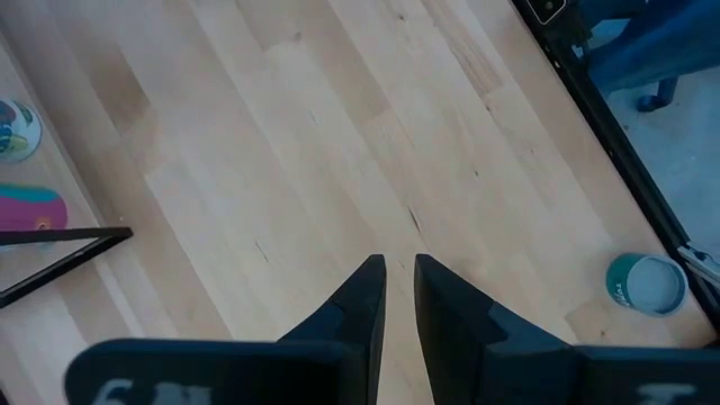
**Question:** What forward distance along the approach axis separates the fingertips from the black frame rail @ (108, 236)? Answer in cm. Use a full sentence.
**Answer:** The approach-axis offset between the TCP and the black frame rail @ (108, 236) is 23.2 cm.

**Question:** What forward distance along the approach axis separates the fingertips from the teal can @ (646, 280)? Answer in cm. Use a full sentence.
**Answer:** The approach-axis offset between the TCP and the teal can @ (646, 280) is 23.7 cm.

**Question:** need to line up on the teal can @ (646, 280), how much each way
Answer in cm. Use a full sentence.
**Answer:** Pointing the fingers straight at the teal can @ (646, 280) calls for a shift of 28.9 cm right and 14.9 cm down.

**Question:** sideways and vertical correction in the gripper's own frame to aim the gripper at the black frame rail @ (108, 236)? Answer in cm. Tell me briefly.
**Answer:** Go 26.6 cm left and 9.7 cm down.

